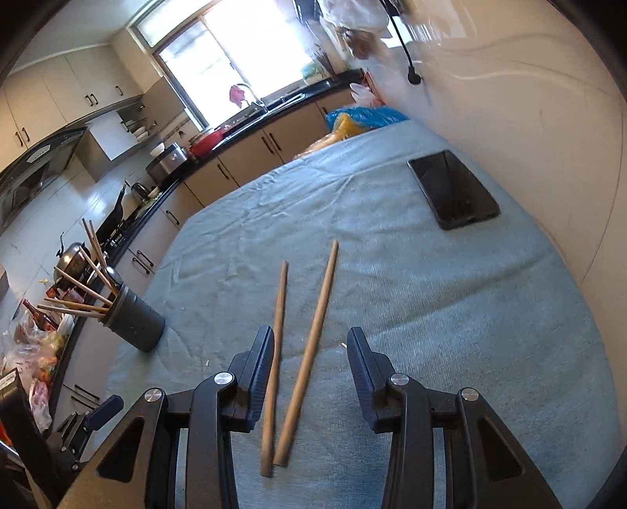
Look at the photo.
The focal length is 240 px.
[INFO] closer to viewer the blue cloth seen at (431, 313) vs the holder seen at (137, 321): blue cloth
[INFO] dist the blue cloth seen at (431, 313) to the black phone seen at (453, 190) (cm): 16.5
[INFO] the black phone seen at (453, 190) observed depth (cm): 24.0
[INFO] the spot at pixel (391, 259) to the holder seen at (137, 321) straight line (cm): 36.6
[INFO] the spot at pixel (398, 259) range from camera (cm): 22.6
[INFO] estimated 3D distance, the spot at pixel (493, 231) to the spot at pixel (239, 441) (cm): 31.1
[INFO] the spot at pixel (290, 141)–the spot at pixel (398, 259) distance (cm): 139.9
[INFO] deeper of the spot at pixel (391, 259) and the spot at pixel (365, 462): spot at pixel (391, 259)
